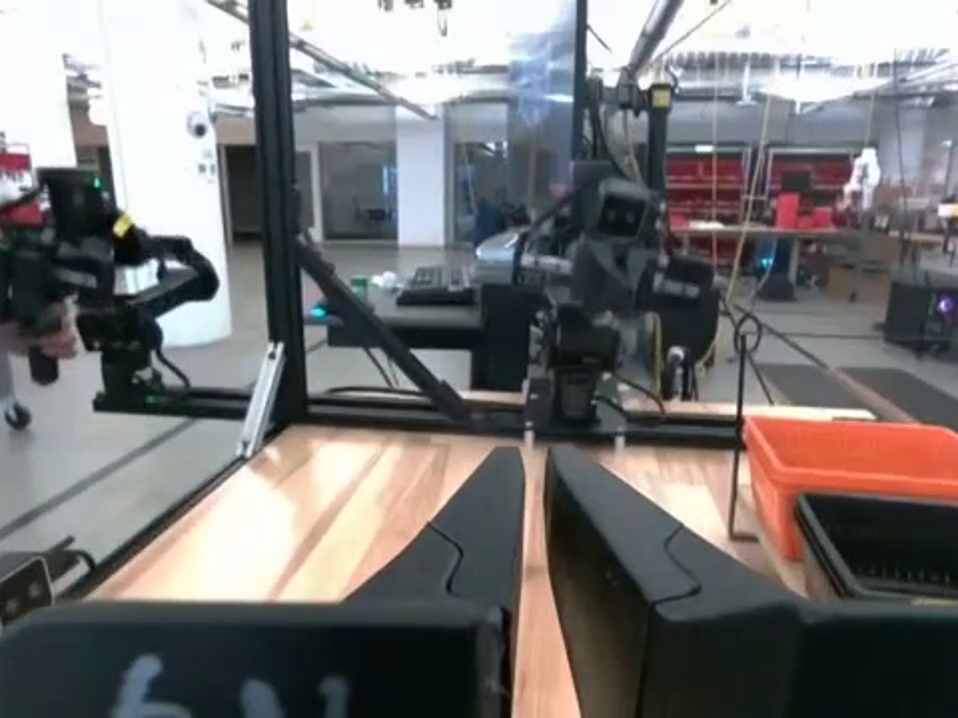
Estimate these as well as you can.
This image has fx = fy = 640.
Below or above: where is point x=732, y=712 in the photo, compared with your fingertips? Below.
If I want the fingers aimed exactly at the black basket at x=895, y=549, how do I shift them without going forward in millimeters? Right: 259 mm and down: 199 mm.
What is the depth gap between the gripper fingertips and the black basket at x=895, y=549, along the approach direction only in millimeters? 244 mm.
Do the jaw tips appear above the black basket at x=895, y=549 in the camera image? Yes.
